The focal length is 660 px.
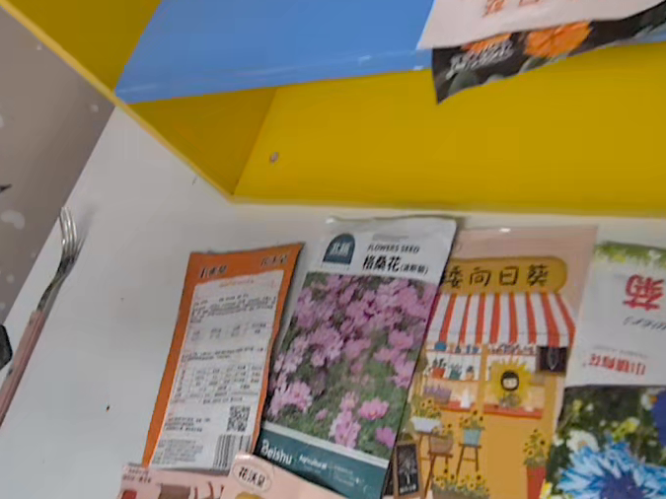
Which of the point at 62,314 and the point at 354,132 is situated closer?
the point at 354,132

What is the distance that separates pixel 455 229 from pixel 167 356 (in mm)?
252

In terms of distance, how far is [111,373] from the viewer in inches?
21.95

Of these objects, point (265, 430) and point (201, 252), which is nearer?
point (265, 430)

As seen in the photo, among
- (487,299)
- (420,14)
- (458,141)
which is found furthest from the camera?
(458,141)

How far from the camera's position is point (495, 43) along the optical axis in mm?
284

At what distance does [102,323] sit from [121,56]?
235mm

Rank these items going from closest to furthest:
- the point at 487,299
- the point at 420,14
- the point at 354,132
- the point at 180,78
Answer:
the point at 420,14 < the point at 487,299 < the point at 180,78 < the point at 354,132

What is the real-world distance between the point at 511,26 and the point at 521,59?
13 millimetres

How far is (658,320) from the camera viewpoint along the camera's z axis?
336 mm

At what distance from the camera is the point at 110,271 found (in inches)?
24.62

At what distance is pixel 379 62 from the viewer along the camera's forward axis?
33.1 centimetres

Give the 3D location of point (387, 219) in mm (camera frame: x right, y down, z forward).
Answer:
(38, -20, 462)

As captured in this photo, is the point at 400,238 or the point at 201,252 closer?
the point at 400,238

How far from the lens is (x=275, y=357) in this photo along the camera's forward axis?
465 millimetres

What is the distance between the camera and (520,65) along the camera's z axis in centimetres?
27.2

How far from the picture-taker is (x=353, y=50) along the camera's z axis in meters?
0.340

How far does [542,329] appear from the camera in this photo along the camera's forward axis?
0.370 metres

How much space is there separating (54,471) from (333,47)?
398 millimetres

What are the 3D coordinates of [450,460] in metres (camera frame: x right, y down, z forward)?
(0.064, 0.107, 0.366)

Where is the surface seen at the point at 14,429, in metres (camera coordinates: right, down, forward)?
(-0.285, 0.149, 0.594)

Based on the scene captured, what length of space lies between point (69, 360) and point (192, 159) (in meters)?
0.216

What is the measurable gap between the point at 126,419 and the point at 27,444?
121mm
